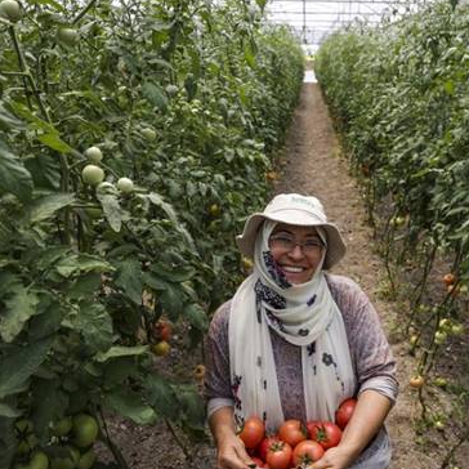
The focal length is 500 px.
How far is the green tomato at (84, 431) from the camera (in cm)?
120.6
